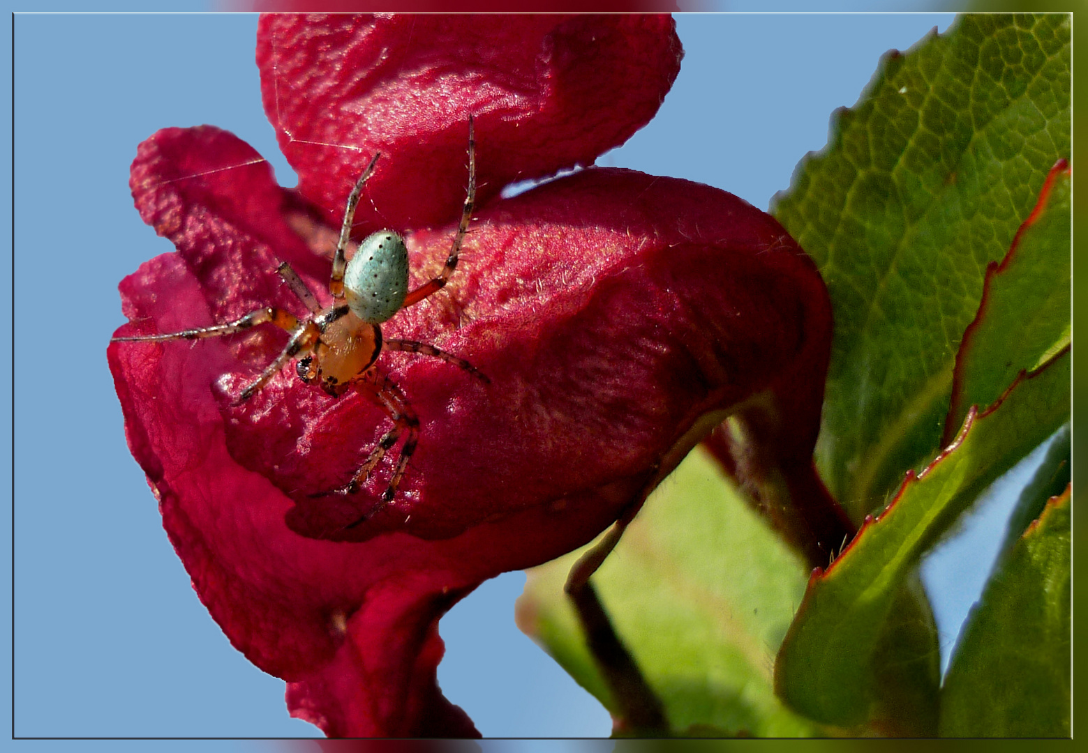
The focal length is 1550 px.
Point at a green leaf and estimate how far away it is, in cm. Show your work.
Pixel: (924, 229)
Endpoints: (837, 498), (994, 15)
Span in the image = √((994 - 837)² + (498 - 15)²) = 508 px
Actual span ≈ 2.1 cm
Distance = focal length · actual span / span in the image = 1550 · 2.1 / 508 = 6.4 cm
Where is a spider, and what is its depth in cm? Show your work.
Pixel: (352, 328)
Endpoints: (317, 494), (470, 116)
Span in the image = √((470 - 317)² + (494 - 116)²) = 408 px
Actual span ≈ 1.6 cm
Distance = focal length · actual span / span in the image = 1550 · 1.6 / 408 = 6.1 cm
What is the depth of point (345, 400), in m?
0.059
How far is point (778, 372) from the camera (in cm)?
6.2
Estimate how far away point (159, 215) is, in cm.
6.3
